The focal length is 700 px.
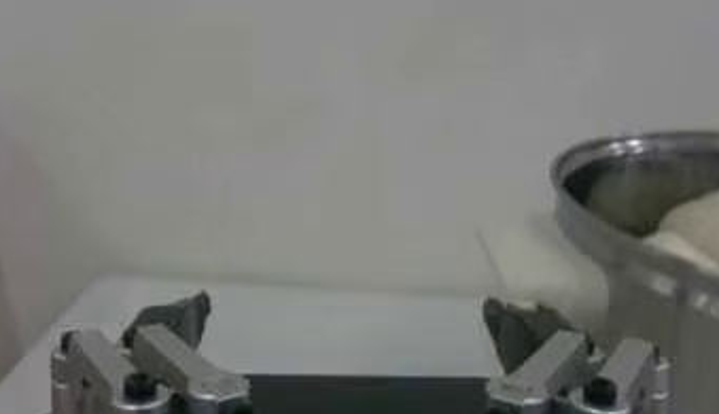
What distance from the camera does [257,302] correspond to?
67.8 centimetres

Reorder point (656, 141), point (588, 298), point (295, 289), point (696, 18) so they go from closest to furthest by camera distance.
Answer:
point (588, 298) < point (656, 141) < point (696, 18) < point (295, 289)

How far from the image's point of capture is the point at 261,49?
2.135 feet

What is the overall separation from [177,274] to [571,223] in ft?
1.623

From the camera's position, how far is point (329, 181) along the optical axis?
27.03 inches

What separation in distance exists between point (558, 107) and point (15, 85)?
1.740 ft

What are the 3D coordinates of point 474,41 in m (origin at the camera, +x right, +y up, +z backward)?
(0.104, 0.152, -0.638)

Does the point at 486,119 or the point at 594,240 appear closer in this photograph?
the point at 594,240

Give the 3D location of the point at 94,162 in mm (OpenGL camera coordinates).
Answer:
(-270, 45, -695)

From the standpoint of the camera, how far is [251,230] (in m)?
0.707

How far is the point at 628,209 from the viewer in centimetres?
44.5

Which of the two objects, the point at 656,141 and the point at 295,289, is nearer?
the point at 656,141

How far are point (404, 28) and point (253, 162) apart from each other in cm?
19.5

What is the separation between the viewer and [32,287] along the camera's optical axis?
2.436 feet

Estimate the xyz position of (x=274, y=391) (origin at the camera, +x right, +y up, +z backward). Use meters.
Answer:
(-0.020, -0.043, -0.168)

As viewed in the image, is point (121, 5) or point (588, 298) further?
point (121, 5)

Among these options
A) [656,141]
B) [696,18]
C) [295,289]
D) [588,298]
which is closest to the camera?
[588,298]

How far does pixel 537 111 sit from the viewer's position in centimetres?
65.5

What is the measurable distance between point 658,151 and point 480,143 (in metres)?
0.236

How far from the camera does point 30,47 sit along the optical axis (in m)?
0.663

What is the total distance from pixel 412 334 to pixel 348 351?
2.51 inches

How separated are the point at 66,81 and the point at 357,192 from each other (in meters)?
0.308

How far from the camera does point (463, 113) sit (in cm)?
65.9
